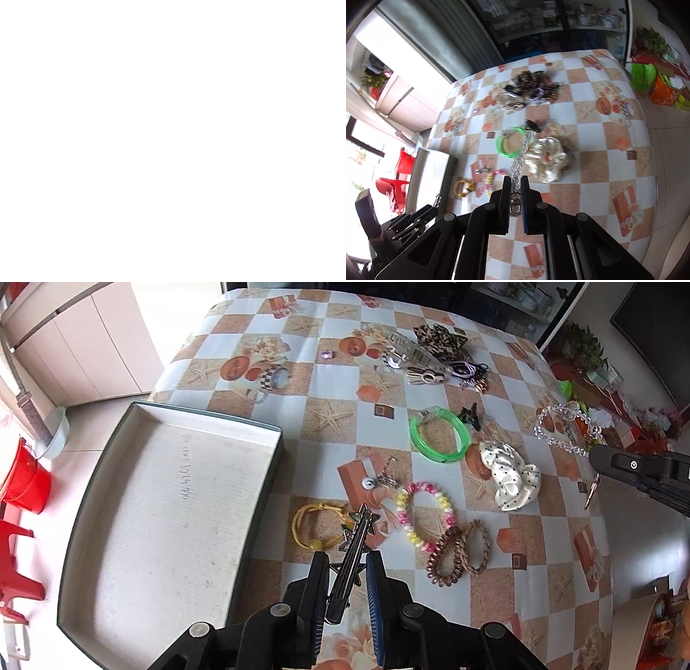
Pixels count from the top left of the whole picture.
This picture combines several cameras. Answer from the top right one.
distance camera the surface at column 426, row 81
Reply in plain English. Answer: It's roughly 0.571 meters from the lens.
Give me the depth of the surface at column 602, row 174. Reply in plain English. Answer: 0.219 meters, roughly.
am i right that the surface at column 496, row 62 is further from camera than the surface at column 531, row 206
Answer yes or no. Answer: Yes.
What's the depth of the surface at column 469, row 218 in this frame? Reply in plain English. Answer: 0.062 meters.
Is the surface at column 452, row 162 or is the surface at column 601, row 215 the farther one from the camera? Reply in plain English. Answer: The surface at column 452, row 162 is deeper.
Please determine how far apart the surface at column 426, row 81 and the surface at column 531, row 206 are. Reply in plain English. Answer: ~0.829 meters
